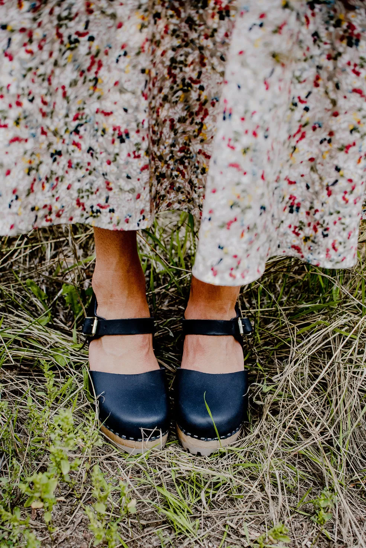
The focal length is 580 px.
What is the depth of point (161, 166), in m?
0.627
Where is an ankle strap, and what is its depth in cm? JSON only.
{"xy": [114, 325], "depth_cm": 69.8}
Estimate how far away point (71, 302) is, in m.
0.838
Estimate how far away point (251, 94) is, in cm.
48.3
